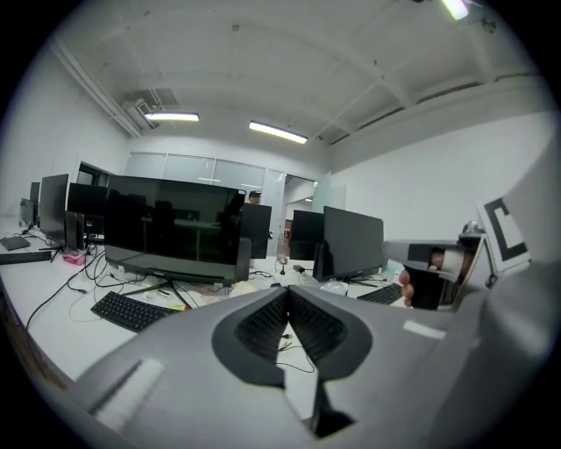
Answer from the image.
* **pixel (191, 134) observed depth:** 2.31 meters.
* **pixel (399, 178) vs pixel (185, 157) nearer:** Pixel (399, 178).
* **deeper of pixel (307, 147) and pixel (214, 118):** Pixel (307, 147).
* **depth of pixel (235, 186):** 2.73 meters.
* **distance camera to pixel (186, 306):** 0.36 meters.
* **point-to-point distance pixel (185, 157)–pixel (191, 134):** 0.58 meters.
* **pixel (399, 178) → pixel (186, 306) length:** 2.67 meters.
